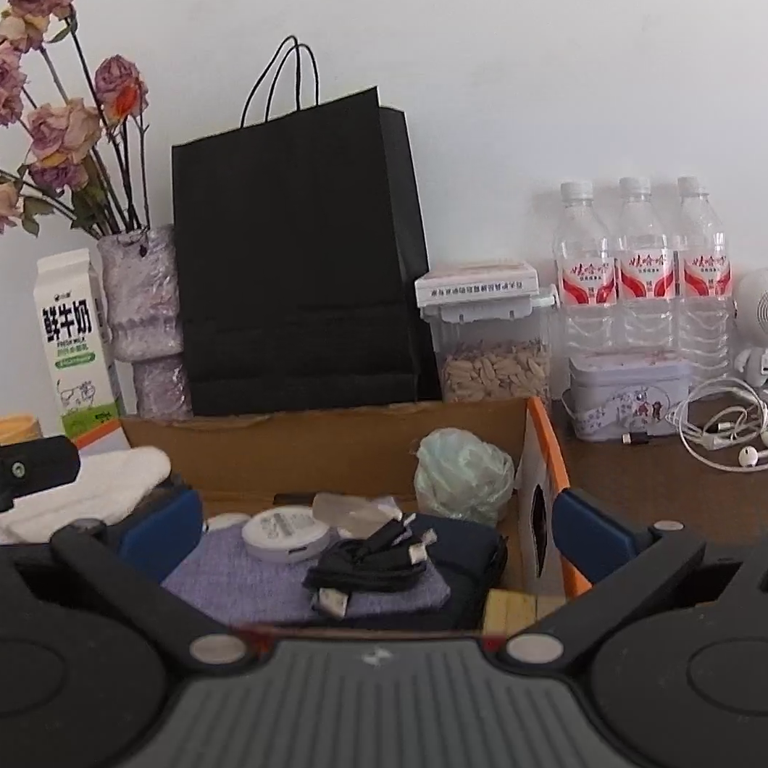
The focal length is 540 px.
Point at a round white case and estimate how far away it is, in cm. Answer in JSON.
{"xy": [286, 533], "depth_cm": 23.2}
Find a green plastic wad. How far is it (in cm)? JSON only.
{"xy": [462, 475], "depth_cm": 29.7}
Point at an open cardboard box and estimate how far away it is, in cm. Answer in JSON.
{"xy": [335, 443], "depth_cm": 37.4}
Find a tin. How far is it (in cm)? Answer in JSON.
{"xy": [629, 381], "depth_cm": 41.8}
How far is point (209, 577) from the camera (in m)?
0.213
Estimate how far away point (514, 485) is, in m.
0.307
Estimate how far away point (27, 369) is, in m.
0.812
